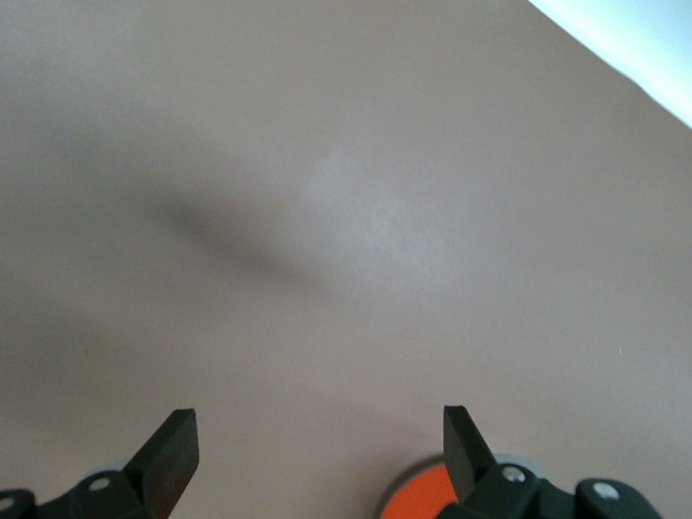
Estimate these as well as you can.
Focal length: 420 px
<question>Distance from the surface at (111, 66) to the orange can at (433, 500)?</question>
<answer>Approximately 19.9 inches.</answer>
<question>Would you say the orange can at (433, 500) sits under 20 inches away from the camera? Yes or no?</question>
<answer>Yes.</answer>
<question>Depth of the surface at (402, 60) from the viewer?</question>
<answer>About 15.5 inches.</answer>
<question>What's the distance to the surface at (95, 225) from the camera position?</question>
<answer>Somewhere near 15.4 inches.</answer>
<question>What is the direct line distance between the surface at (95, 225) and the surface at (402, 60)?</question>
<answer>The distance is about 13.0 inches.</answer>
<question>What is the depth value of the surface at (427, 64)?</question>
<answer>That's 15.6 inches.</answer>
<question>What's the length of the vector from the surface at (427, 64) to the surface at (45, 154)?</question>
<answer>About 14.3 inches.</answer>
